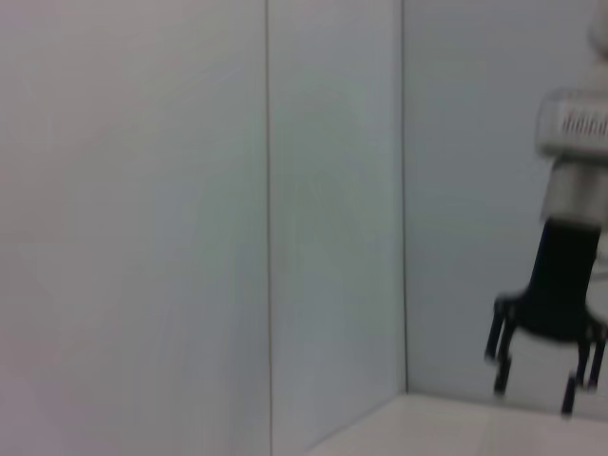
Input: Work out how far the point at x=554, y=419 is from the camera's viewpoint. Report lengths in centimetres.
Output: Approx. 81.7 cm
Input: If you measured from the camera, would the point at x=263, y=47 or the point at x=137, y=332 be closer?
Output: The point at x=137, y=332
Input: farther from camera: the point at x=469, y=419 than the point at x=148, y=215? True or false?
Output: True
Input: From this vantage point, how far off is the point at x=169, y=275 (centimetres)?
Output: Approx. 52.5 cm
